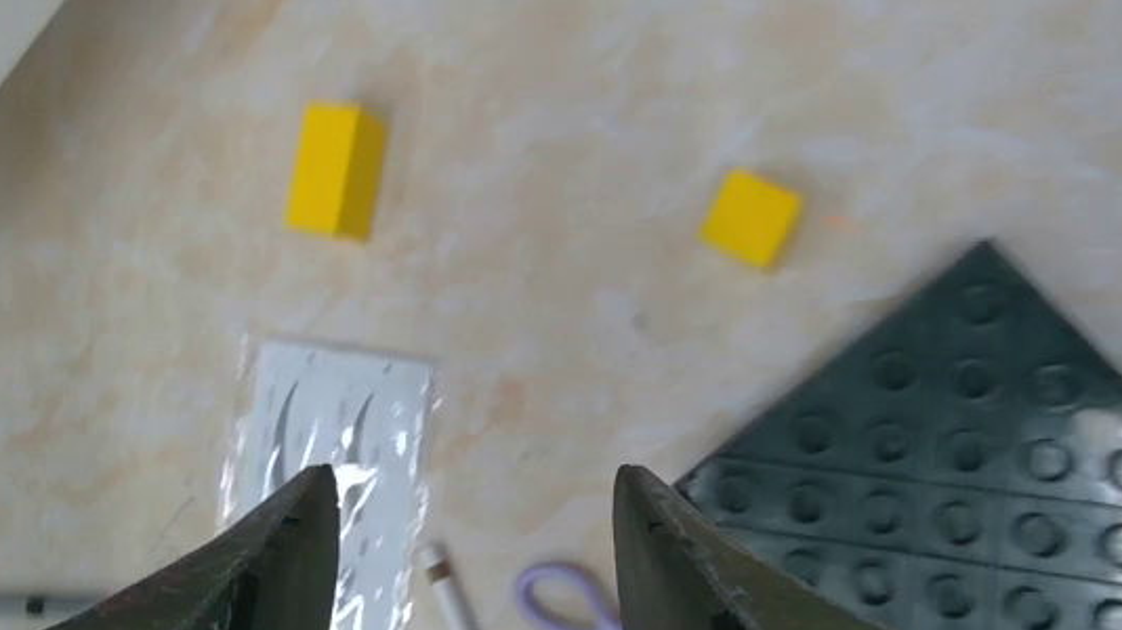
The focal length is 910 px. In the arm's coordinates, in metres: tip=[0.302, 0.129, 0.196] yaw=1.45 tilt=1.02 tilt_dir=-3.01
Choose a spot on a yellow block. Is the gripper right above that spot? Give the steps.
Yellow block: at (341, 131)
Going straight down, the gripper lands at: (679, 465)
Offset right in the image ≈ -0.121 m
Offset up in the image ≈ 0.124 m
Image right, in the arm's axes = (cos(yaw), sin(yaw)) = (cos(1.45), sin(1.45)) = (0.121, 0.993)
Image up, in the arm's axes = (-sin(yaw), cos(yaw)) = (-0.993, 0.121)
Move = offset right × image right + offset up × image up = -0.121 × (0.121, 0.993) + 0.124 × (-0.993, 0.121) = (-0.138, -0.105) m
New position = tip + move = (0.302, 0.129) + (-0.138, -0.105) = (0.164, 0.024) m
Length of the move = √((-0.138)² + (-0.105)²) = 0.173 m
Lined up (within 0.02 m)? 0.173 ≥ 0.02, so no
